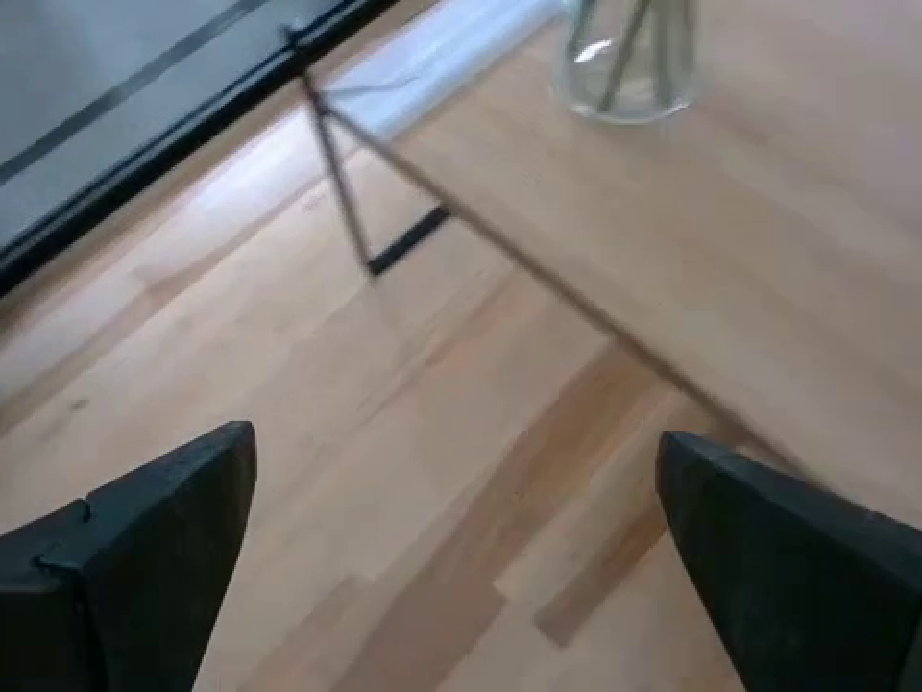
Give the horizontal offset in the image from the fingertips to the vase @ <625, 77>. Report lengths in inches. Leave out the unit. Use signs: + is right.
2.9
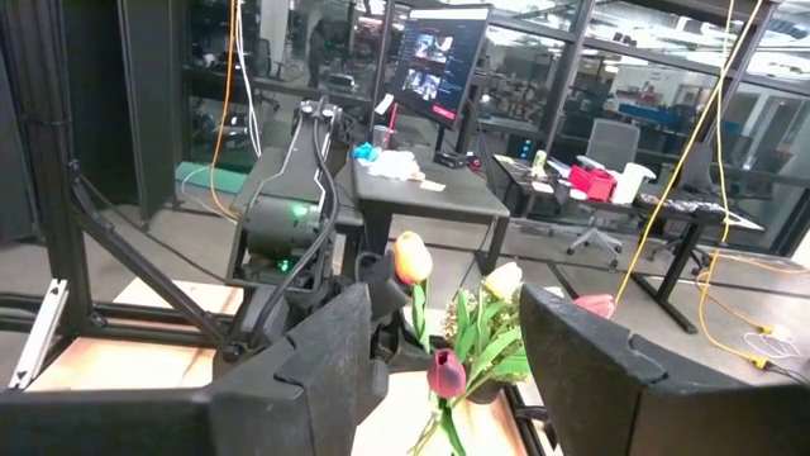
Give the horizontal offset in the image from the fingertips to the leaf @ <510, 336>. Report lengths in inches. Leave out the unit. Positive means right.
4.2
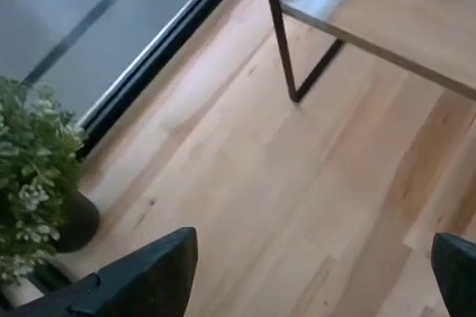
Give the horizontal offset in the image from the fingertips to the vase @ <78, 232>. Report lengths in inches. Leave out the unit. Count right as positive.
-9.0
